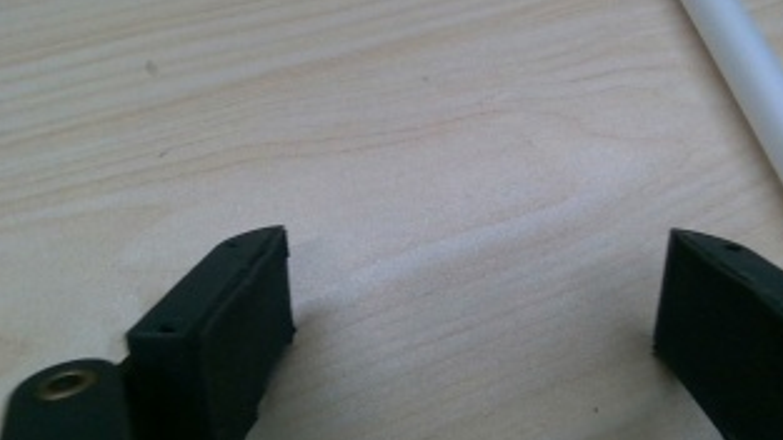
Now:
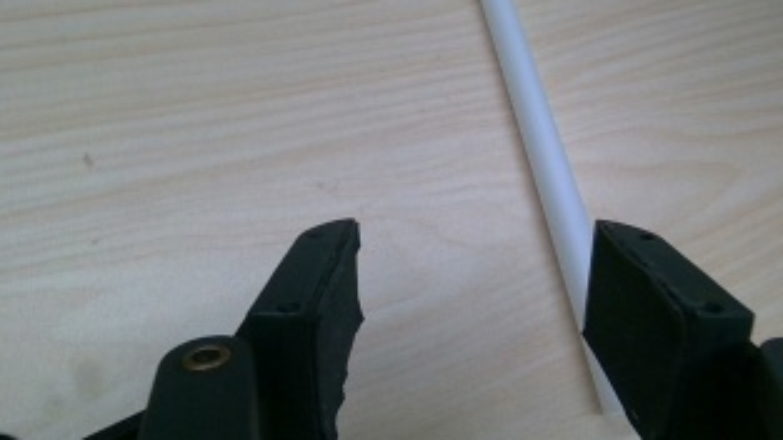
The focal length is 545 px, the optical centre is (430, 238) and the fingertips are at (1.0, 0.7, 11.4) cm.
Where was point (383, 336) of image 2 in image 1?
[526, 251]
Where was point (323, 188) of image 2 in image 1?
[431, 82]
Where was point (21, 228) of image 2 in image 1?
[78, 144]
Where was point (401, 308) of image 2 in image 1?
[545, 216]
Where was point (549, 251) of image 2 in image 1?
[743, 137]
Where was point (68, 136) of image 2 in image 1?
[129, 44]
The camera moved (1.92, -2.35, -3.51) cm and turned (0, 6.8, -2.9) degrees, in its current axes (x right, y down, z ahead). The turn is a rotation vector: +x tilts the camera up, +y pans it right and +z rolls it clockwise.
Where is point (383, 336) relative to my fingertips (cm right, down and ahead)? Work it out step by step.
Same point in image 1: (526, 251)
Lens distortion: small
With the camera's turn undone = (526, 251) rotated by (0, -6.8, 2.9) degrees = (460, 254)
Disparity in y = 254 - 336 = -82 px
Pixels from centre = 254 - 238 = 16 px
Depth = (focal length * move down - pixels from centre * move ahead) / disparity = (545 * (-2.35) - 16 * (-3.51)) / (-82) = (-1280.75 - (-56.16)) / (-82) = -1224.59 / (-82) = 14.9 cm
Right of the camera = (x - centre x) * depth / focal length = (383 - 430) * 14.9 / 545 = -1.3 cm
Down from the camera = (y - centre y) * depth / focal length = (336 - 238) * 14.9 / 545 = 2.7 cm
From the fingertips = (right, down, depth) - fingertips = (-1.3, 2.7, 14.9) - (1.0, 0.7, 11.4) = (-2.3, 2.0, 3.5) cm
Between the fingers? no
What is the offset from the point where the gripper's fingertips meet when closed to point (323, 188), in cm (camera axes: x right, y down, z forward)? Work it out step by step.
Same point in image 1: (431, 82)
Lens distortion: small
With the camera's turn undone = (431, 82) rotated by (0, -6.8, 2.9) degrees = (374, 80)
Disparity in y = 80 - 188 = -108 px
Pixels from centre = 80 - 238 = -158 px
Depth = (focal length * move down - pixels from centre * move ahead) / disparity = (545 * (-2.35) - (-158) * (-3.51)) / (-108) = (-1280.75 - 554.58) / (-108) = -1835.33 / (-108) = 17.0 cm
Right of the camera = (x - centre x) * depth / focal length = (323 - 430) * 17.0 / 545 = -3.3 cm
Down from the camera = (y - centre y) * depth / focal length = (188 - 238) * 17.0 / 545 = -1.6 cm
From the fingertips = (right, down, depth) - fingertips = (-3.3, -1.6, 17.0) - (1.0, 0.7, 11.4) = (-4.3, -2.3, 5.6) cm
Between the fingers? no
